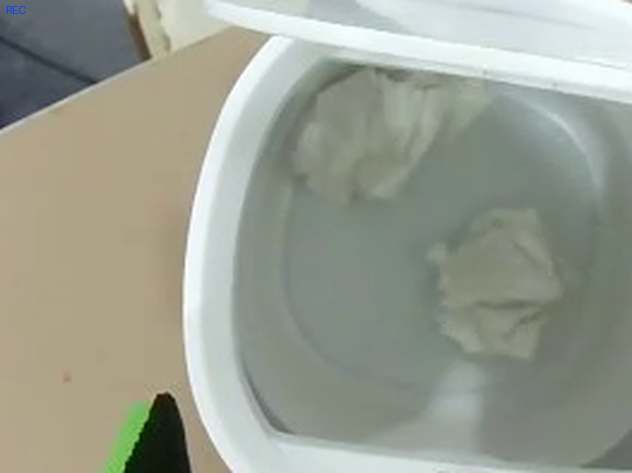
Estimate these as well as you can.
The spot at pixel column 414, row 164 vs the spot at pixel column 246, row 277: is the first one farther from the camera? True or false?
True.
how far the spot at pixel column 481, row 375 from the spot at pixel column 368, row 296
0.049m.
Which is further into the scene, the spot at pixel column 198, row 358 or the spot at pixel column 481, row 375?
The spot at pixel column 481, row 375.
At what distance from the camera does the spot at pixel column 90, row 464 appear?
0.329m.
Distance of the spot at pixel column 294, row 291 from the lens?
0.305m.
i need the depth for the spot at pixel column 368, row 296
0.306m.
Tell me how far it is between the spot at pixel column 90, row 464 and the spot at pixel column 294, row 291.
0.111m.
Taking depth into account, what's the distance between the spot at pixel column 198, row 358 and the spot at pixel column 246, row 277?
0.026m.
